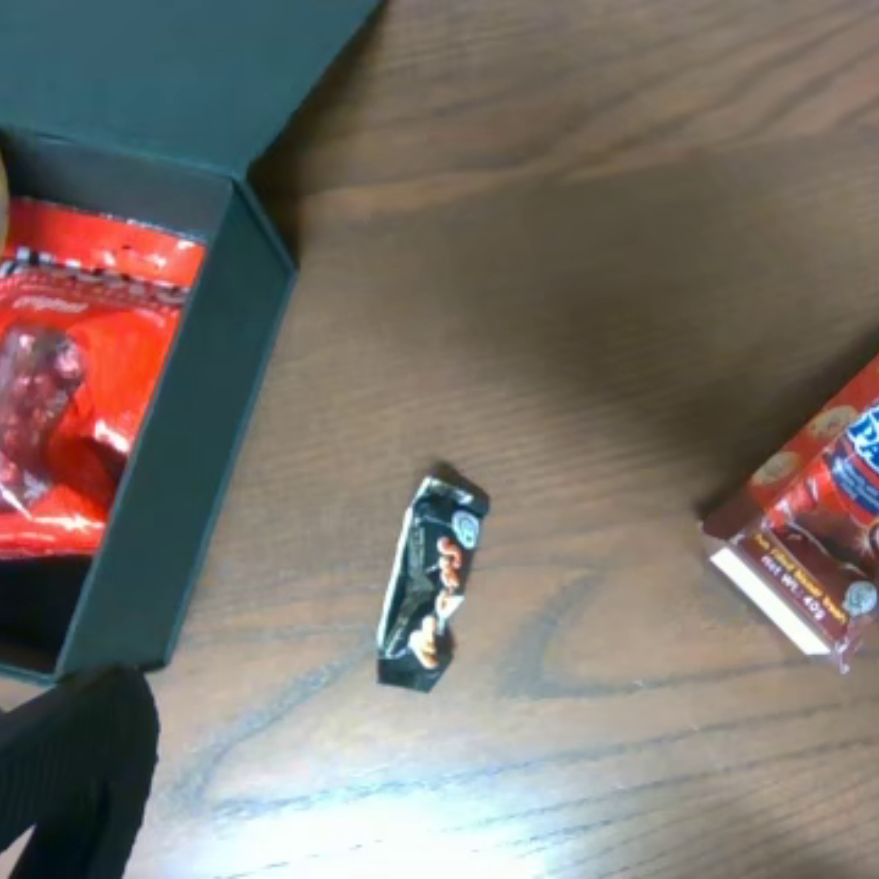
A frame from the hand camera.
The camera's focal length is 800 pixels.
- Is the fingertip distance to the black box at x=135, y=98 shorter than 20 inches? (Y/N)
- Y
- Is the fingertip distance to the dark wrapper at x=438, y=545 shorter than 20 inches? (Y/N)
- Y
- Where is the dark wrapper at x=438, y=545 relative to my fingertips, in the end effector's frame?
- left: 1.6 inches / down: 3.9 inches / forward: 7.7 inches
